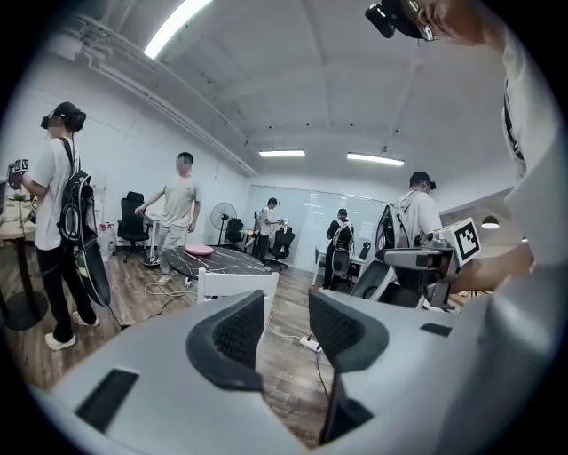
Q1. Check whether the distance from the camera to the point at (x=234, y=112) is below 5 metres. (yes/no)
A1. Yes.

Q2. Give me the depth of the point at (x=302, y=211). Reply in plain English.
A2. The point at (x=302, y=211) appears at a camera distance of 3.88 metres.

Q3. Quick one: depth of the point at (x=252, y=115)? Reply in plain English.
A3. The point at (x=252, y=115) appears at a camera distance of 2.79 metres.

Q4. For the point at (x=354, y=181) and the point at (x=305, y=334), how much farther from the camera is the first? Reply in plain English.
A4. Measured from the camera, the point at (x=354, y=181) sits behind the point at (x=305, y=334) by 2.27 metres.

